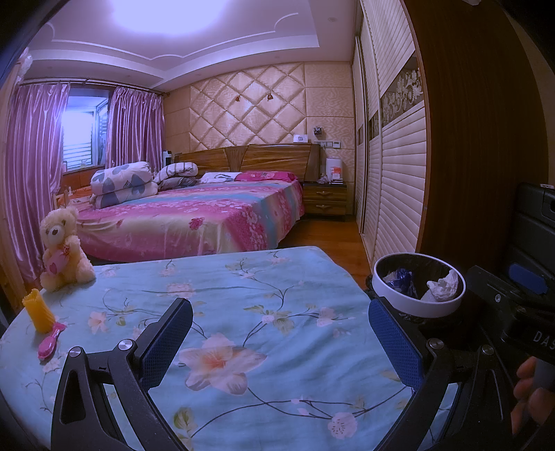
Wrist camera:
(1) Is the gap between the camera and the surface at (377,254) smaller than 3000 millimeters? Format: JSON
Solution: {"value": true}
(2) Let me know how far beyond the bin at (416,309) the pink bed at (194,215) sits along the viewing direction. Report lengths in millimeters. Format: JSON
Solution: {"value_mm": 580}
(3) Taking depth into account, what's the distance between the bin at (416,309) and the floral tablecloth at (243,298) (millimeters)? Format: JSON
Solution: {"value_mm": 260}
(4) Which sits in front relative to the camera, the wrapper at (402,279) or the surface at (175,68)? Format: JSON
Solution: {"value": "wrapper at (402,279)"}
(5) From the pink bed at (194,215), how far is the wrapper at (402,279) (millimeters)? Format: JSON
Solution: {"value_mm": 773}
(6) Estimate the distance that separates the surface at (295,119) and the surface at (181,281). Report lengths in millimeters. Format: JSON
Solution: {"value_mm": 2499}
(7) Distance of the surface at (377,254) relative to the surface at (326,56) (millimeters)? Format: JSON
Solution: {"value_mm": 2398}
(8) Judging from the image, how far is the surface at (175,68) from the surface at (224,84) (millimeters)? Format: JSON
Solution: {"value_mm": 757}
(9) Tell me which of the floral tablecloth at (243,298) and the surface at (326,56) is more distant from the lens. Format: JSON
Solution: {"value": "surface at (326,56)"}
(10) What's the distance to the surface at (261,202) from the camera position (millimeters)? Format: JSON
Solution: {"value_mm": 1100}
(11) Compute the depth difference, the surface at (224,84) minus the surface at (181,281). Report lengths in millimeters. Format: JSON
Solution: {"value_mm": 2021}
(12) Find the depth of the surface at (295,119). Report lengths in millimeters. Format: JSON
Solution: {"value_mm": 2338}
